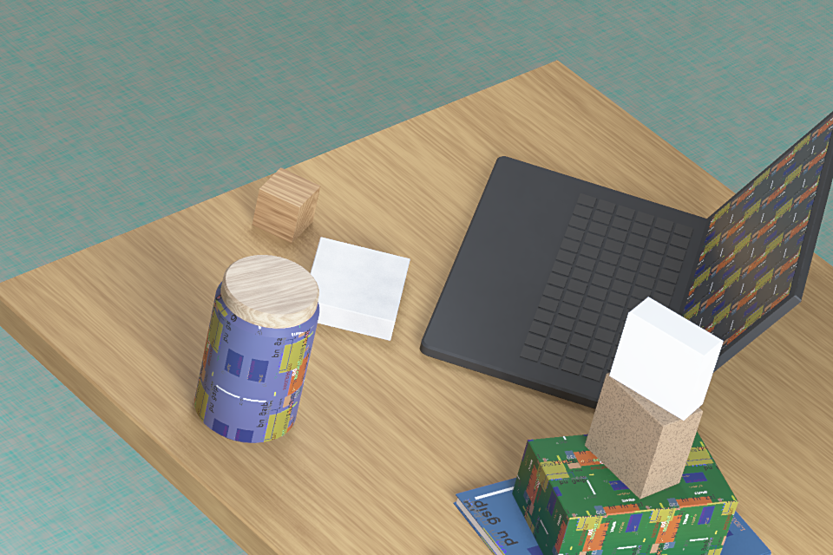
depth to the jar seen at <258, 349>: 8 ft
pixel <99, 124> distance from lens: 13 ft
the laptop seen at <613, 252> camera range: 10 ft
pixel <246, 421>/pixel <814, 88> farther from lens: pixel <814, 88>
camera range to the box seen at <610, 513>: 8 ft
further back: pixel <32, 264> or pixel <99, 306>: pixel <32, 264>
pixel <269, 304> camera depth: 8 ft
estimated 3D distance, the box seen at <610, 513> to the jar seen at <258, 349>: 1 ft
